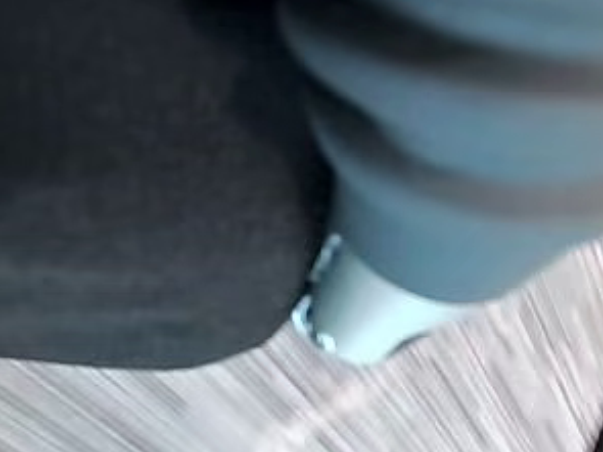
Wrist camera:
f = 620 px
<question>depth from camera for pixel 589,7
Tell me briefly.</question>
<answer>Close to 3.2 inches.</answer>
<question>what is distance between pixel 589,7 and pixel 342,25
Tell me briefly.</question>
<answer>Best guess: 1.2 inches.</answer>
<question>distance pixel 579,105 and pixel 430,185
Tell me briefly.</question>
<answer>Roughly 1.0 inches in a straight line.</answer>
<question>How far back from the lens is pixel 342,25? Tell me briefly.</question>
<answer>Around 3.6 inches.</answer>
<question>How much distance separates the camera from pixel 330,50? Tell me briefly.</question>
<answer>Looks like 3.7 inches.</answer>
